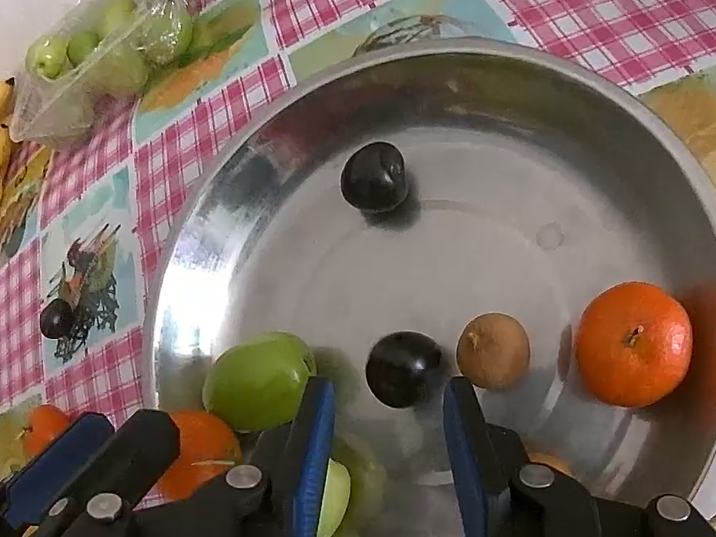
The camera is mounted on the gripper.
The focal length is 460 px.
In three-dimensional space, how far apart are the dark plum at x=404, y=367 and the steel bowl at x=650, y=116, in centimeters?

12.3 centimeters

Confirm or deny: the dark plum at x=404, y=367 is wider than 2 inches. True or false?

False

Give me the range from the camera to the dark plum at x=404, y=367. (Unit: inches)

Looks like 6.0 inches.

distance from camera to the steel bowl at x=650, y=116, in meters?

0.133 meters.

